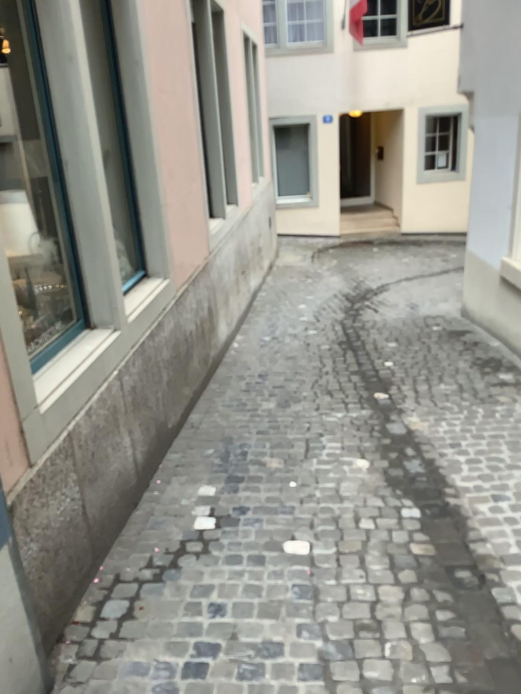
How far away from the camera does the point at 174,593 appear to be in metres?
2.44

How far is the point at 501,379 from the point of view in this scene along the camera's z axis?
456 cm

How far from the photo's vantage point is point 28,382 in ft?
7.34

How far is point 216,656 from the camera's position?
2102mm

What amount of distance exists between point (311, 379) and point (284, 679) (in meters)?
3.02

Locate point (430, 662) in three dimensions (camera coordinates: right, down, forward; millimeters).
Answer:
(557, 1035, 2038)

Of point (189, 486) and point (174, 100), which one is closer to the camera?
point (189, 486)

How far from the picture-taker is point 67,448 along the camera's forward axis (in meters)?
2.36

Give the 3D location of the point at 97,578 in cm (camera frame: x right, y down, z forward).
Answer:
(-67, 95, 255)

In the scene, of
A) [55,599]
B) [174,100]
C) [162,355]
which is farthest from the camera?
[174,100]

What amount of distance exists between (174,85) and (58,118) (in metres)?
1.85

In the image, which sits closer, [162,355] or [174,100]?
[162,355]

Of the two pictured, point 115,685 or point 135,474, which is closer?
point 115,685

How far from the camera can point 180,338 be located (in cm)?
419

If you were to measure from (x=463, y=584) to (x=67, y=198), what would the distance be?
2368 millimetres

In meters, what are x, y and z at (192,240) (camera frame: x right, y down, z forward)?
(-0.52, -0.81, 4.74)

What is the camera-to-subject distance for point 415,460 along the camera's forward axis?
3520 millimetres

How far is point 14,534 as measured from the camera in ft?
6.13

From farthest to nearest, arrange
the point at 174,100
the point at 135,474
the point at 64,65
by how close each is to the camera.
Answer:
the point at 174,100 → the point at 135,474 → the point at 64,65

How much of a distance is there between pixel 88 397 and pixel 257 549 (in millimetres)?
984

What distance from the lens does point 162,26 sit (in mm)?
4052

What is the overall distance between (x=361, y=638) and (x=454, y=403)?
7.80 feet

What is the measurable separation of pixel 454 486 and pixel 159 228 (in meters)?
2.34
